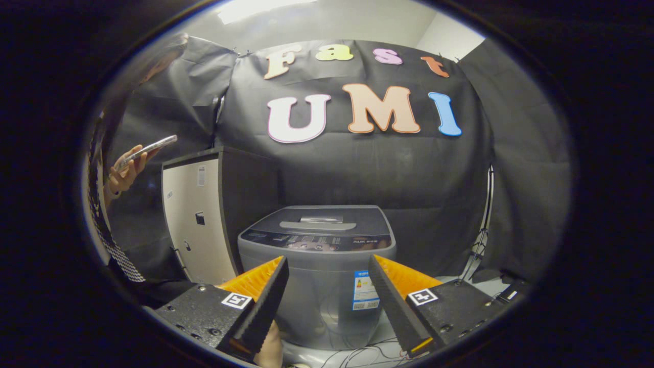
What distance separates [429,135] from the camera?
1.278 feet

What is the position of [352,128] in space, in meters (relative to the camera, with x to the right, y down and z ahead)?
(0.056, -0.187, 0.409)

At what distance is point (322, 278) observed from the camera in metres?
0.213

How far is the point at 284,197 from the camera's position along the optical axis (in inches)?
17.48

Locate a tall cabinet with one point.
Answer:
[196,225]

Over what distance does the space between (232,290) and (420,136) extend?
0.506 metres

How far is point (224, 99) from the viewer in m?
0.412

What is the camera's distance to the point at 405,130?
0.394 m

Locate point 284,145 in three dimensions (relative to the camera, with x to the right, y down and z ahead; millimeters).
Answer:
(-129, -141, 433)

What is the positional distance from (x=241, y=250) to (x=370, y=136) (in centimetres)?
42.5

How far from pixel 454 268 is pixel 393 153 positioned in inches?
20.23

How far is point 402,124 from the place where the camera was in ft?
1.293

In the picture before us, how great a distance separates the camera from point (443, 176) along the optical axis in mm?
385

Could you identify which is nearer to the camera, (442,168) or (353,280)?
(353,280)

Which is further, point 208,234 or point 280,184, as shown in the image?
point 280,184

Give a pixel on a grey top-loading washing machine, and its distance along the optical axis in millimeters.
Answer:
(316, 270), 215 millimeters

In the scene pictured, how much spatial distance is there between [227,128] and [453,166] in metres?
0.698

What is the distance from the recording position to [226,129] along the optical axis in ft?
1.400
